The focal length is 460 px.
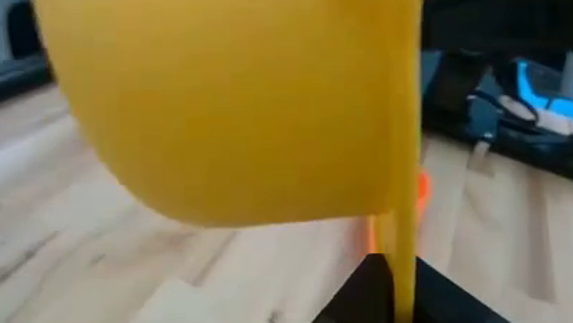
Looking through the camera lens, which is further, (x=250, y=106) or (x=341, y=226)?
(x=341, y=226)

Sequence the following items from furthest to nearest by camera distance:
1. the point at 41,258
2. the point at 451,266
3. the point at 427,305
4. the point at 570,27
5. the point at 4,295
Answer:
the point at 451,266 → the point at 41,258 → the point at 4,295 → the point at 570,27 → the point at 427,305

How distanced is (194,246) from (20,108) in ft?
0.737

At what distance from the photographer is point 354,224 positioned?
37.3 cm

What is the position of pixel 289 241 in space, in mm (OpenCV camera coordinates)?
(3, 60, 347)

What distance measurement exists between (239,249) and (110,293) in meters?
0.087

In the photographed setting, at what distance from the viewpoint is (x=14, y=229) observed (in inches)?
12.72

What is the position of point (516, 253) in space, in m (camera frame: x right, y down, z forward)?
(0.199, 0.079, 0.370)

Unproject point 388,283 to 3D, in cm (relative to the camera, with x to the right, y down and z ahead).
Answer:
(2.0, 2.3, 8.5)

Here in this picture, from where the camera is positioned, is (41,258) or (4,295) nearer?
(4,295)

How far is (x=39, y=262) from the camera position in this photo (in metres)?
0.303

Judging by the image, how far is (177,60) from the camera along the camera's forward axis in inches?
3.26

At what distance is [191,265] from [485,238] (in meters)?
0.247

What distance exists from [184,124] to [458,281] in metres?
0.306

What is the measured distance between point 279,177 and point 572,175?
1.692 feet

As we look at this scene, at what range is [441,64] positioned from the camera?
503mm

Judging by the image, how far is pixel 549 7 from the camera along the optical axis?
0.122 m

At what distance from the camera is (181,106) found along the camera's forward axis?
86 mm

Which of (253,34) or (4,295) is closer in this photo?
(253,34)

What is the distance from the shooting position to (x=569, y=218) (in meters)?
0.427

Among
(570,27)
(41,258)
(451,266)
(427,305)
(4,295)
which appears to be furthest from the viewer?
(451,266)

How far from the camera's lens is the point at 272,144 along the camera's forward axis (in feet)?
0.281

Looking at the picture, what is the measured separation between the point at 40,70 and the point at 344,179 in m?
0.468
